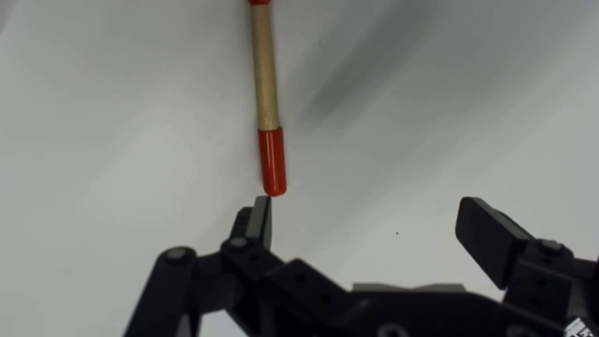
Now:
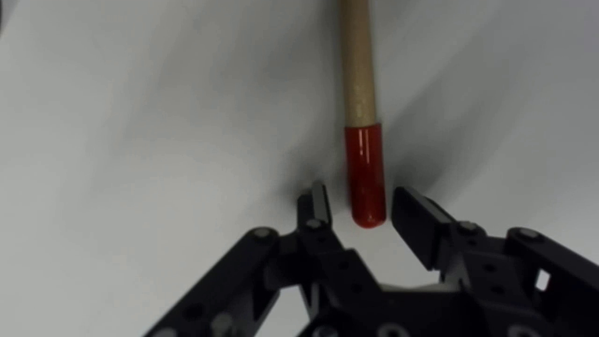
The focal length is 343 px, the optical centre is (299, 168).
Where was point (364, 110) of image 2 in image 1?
[269, 120]
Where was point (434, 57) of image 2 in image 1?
[320, 83]
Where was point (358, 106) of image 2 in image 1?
[267, 116]
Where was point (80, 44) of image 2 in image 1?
[56, 59]
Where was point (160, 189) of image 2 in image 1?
[123, 168]
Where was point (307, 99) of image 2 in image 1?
[233, 108]
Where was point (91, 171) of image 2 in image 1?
[66, 154]
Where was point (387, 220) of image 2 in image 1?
[289, 190]
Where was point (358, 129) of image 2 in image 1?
[266, 132]
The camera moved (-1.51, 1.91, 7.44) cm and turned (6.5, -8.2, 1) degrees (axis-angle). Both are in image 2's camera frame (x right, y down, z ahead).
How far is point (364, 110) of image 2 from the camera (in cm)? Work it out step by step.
Same point in image 1: (269, 120)
Lens distortion: small
Without the rotation = (269, 120) rotated by (-6.5, 8.2, -1) degrees = (318, 159)
Parallax in y = 159 - 110 = 49 px
Pixels from centre = 159 - 168 = -9 px
Depth = (focal length · move down - pixels from centre · move ahead) / parallax = (343 · 1.91 - (-9) · 7.44) / 49 = (655.13 - (-66.96)) / 49 = 722.09 / 49 = 14.7 cm
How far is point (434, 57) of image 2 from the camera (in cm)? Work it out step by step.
Same point in image 1: (320, 83)
Lens distortion: small
Without the rotation = (320, 83) rotated by (-6.5, 8.2, -1) degrees = (368, 121)
Parallax in x = 368 - 434 = -66 px
Pixels from centre = 368 - 299 = 69 px
Depth = (focal length · move right - pixels from centre · move ahead) / parallax = (343 · (-1.51) - 69 · 7.44) / (-66) = (-517.93 - 513.36) / (-66) = -1031.29 / (-66) = 15.6 cm
